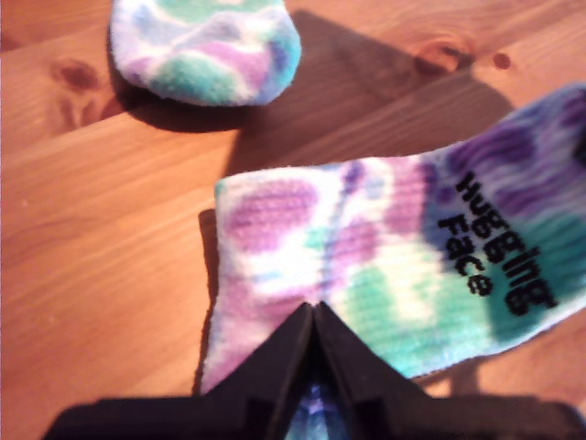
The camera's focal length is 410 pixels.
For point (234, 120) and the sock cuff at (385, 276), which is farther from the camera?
Point (234, 120).
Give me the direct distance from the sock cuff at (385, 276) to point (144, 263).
The distance is about 3.2 in.
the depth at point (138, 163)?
It's 6.2 in away.
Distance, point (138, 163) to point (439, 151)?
Around 4.5 in, point to point.
